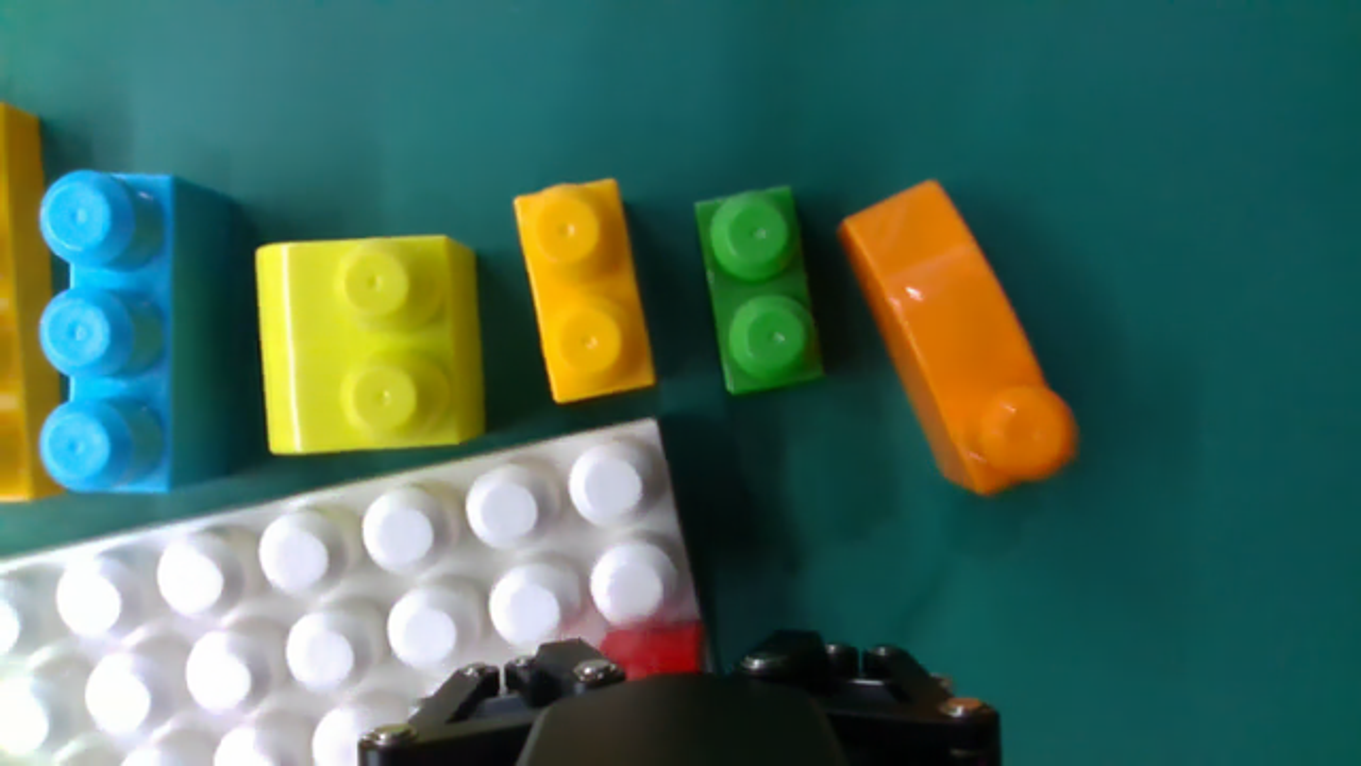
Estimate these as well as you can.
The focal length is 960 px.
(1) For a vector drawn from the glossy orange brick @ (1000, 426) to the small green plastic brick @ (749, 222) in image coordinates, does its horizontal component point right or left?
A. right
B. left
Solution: B
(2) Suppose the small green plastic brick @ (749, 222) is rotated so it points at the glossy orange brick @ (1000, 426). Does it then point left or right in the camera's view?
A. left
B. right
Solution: B
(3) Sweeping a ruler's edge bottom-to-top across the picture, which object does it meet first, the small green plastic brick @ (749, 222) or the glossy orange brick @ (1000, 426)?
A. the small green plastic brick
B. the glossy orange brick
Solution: B
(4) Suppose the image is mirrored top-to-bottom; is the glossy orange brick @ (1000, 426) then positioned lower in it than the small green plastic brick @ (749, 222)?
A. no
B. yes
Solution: A
